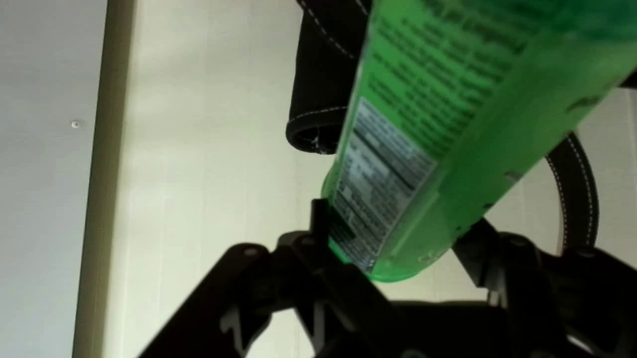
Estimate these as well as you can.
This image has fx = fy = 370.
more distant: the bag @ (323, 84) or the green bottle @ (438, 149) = the bag
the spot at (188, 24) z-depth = 0.605 m
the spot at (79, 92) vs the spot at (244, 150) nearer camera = the spot at (244, 150)
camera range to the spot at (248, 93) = 0.521 m
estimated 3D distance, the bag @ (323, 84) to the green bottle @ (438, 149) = 0.164 m
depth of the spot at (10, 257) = 0.508 m
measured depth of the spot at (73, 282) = 0.560 m
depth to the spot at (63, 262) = 0.552 m
